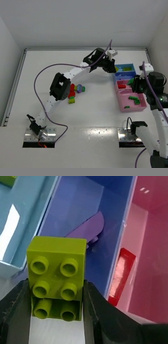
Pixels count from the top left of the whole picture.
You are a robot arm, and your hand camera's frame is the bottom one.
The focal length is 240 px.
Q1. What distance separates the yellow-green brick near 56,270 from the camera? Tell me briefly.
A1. The yellow-green brick near 56,270 has a depth from the camera of 13.3 centimeters.

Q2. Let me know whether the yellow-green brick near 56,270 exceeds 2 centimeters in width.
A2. Yes

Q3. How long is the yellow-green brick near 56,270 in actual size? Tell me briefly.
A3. Along its longest axis, the yellow-green brick near 56,270 measures 4.8 centimeters.

